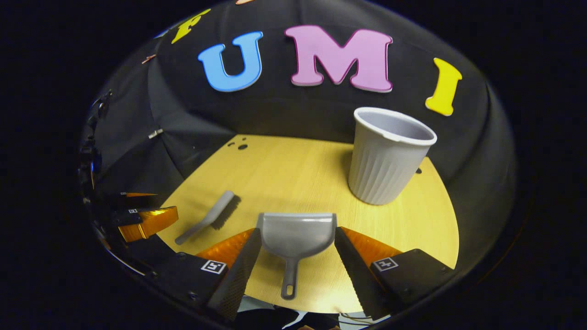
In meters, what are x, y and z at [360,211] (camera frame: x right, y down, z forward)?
(0.201, 0.148, 0.396)

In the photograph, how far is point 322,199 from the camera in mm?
445

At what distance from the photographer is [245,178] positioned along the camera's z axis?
538 millimetres

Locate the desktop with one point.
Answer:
[293,174]

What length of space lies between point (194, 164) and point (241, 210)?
59.8 cm

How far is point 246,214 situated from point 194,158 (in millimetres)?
615

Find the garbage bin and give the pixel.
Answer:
(387, 156)

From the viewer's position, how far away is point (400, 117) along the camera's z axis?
0.351m

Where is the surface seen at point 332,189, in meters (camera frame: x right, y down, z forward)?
(0.127, 0.078, 0.476)

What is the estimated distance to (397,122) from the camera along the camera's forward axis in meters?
0.366

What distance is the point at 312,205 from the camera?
1.406 feet

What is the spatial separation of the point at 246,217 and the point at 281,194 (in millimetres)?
143

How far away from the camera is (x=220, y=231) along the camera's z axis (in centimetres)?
36.4

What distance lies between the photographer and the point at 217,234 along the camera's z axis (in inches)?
13.89

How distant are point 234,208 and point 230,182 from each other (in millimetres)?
136

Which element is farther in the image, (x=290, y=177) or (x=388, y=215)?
(x=290, y=177)

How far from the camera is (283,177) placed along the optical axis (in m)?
0.532
